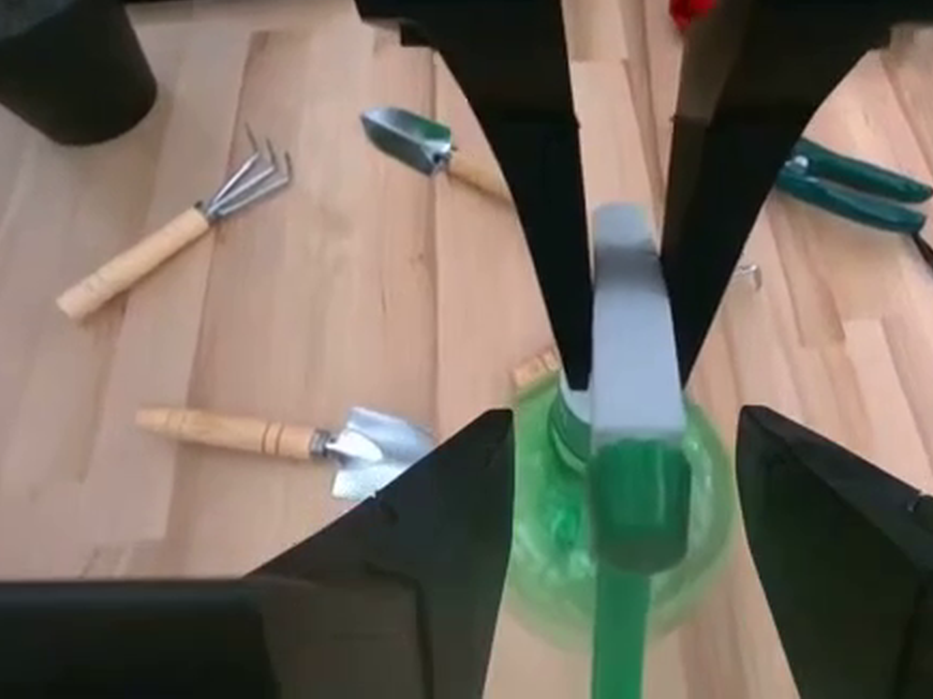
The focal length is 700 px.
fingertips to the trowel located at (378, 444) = 0.105 m left / 0.130 m down / 0.213 m forward
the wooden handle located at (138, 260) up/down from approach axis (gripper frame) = 0.056 m down
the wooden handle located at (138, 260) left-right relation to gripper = left
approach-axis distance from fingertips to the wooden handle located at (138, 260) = 0.295 m
